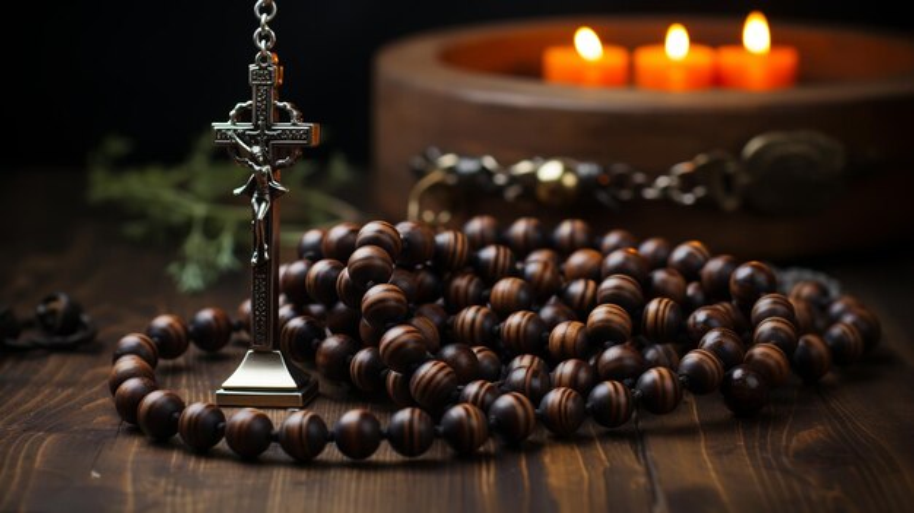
- the lit candle at x=586, y=62 depth estimate (cm): 81.5
- Euclidean distance the point at x=435, y=92 to the lit candle at x=586, y=62 (cm): 9.8
- estimated 3D distance, the point at x=885, y=6 to the point at x=590, y=380 (cm): 39.0
- measured depth of the point at x=435, y=92 (cm): 74.0
- farther of the point at x=590, y=380 and the point at x=885, y=6: point at x=885, y=6
- the point at x=57, y=236 distance from viewpoint (cm): 78.7
